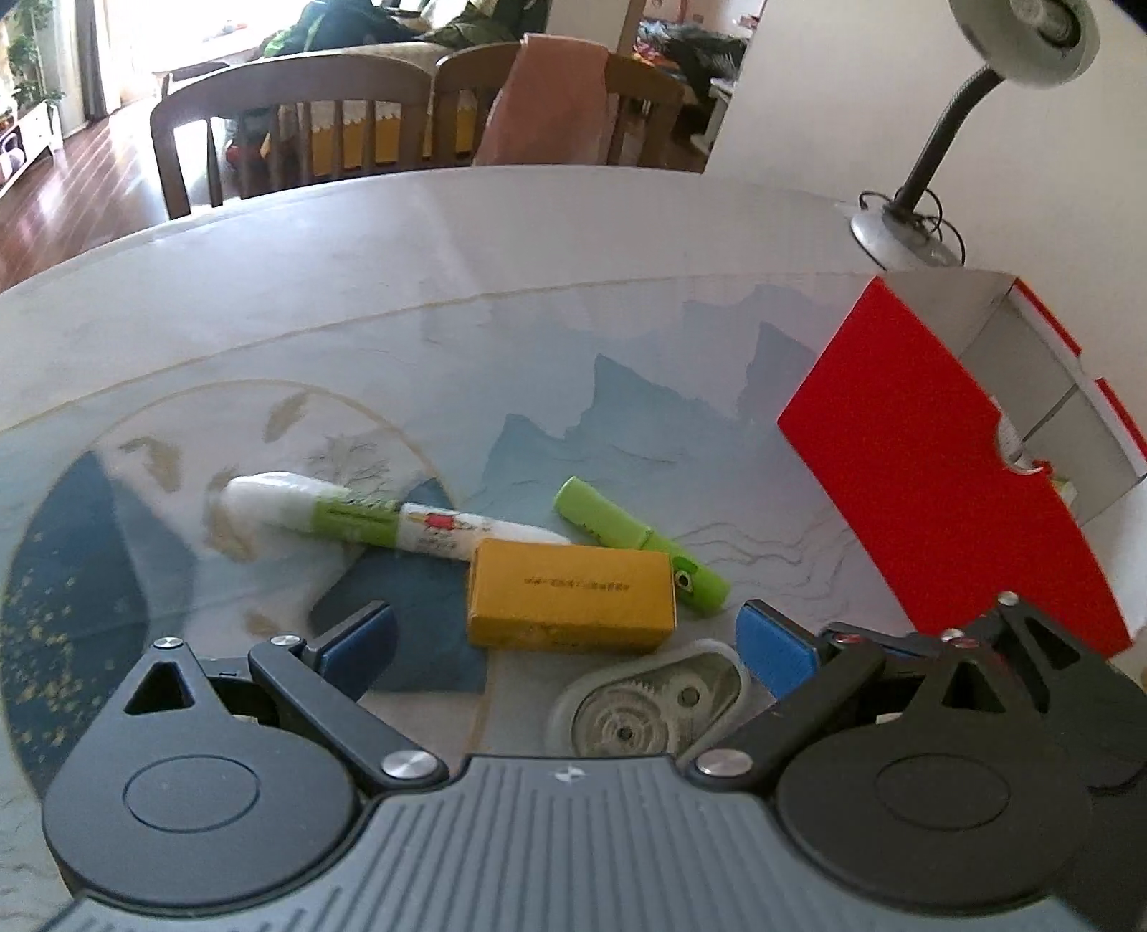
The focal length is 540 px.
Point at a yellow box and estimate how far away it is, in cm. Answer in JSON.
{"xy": [535, 596], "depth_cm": 17.3}
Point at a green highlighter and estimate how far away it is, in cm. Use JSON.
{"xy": [579, 502], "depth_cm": 21.7}
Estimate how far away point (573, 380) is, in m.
0.275
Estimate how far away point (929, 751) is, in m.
0.053
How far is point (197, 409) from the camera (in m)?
0.221
